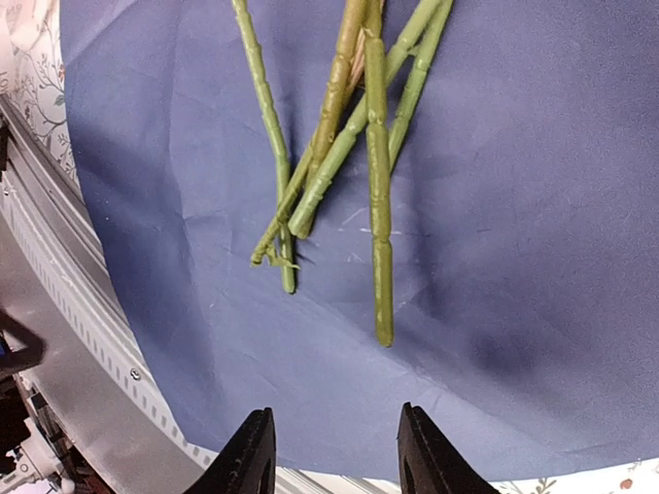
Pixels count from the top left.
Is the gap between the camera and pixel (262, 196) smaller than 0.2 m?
Yes.
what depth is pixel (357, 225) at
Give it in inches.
4.7
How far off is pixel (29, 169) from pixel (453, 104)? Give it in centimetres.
34.5
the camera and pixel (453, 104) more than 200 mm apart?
No.
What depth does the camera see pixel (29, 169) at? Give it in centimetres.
23.4
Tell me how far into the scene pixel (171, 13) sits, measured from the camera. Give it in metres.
0.128
